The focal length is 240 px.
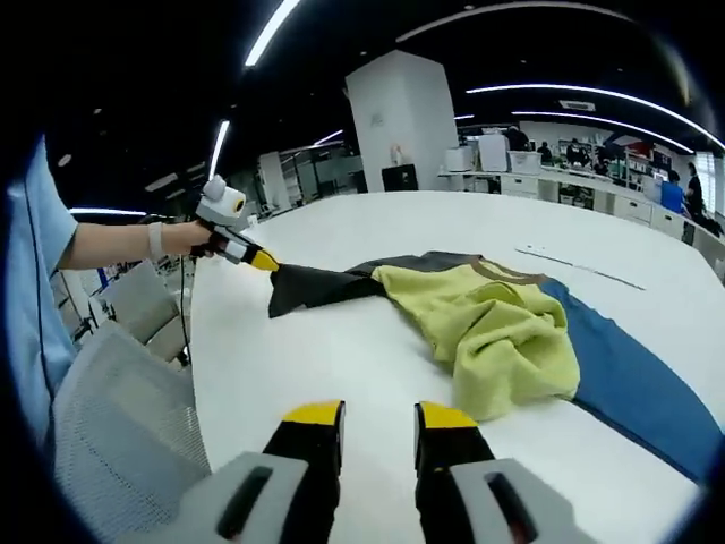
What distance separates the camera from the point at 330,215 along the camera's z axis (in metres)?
1.021

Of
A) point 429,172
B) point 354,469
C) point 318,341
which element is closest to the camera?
point 354,469

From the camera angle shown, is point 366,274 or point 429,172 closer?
point 366,274

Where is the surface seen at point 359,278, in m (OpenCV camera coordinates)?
(-0.022, -0.016, 0.351)

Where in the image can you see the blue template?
(634,380)

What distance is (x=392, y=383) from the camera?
21.0 centimetres

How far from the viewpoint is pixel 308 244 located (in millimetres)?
687

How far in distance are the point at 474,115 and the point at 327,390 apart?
237.95 inches

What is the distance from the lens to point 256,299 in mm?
433

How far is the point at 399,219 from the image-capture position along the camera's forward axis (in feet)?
2.351

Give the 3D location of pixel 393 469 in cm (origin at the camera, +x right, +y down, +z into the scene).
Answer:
(1.4, 13.1, 13.7)

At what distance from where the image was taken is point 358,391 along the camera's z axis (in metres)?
0.209

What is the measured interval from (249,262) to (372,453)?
333mm

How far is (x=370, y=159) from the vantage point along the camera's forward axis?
2902 mm

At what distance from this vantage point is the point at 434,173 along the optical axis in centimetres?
261.6

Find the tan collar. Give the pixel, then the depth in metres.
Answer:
(506, 272), 0.337 metres

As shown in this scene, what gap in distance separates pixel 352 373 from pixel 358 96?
3.565 m

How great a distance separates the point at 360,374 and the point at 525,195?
2316 mm
